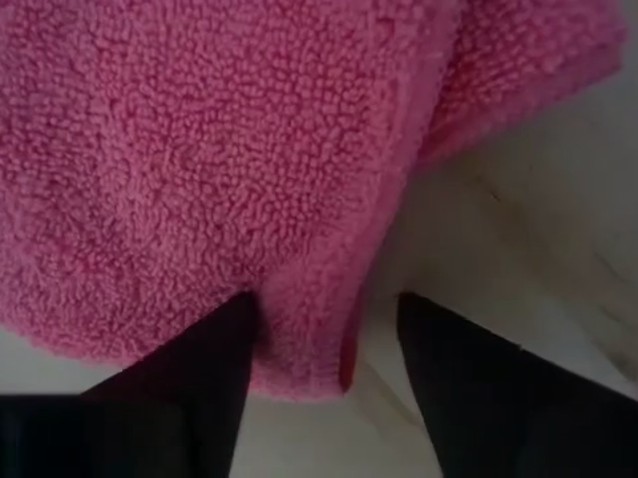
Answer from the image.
Question: Along the viewing direction, how far away is the spot at pixel x=488, y=268?
Answer: around 3.5 inches

Question: Along the viewing direction, how far away is the spot at pixel x=495, y=279?
Answer: around 3.5 inches

Question: what depth is the spot at pixel x=227, y=93 at
Answer: around 3.7 inches

Question: Camera distance of the spot at pixel x=241, y=206?
Answer: around 3.8 inches

Question: what depth is the spot at pixel x=310, y=86 at
Answer: around 3.5 inches

Question: Say the depth of the spot at pixel x=4, y=181.
Answer: around 4.2 inches

Question: What depth does the camera see the spot at pixel x=166, y=100 at?
Answer: around 3.8 inches

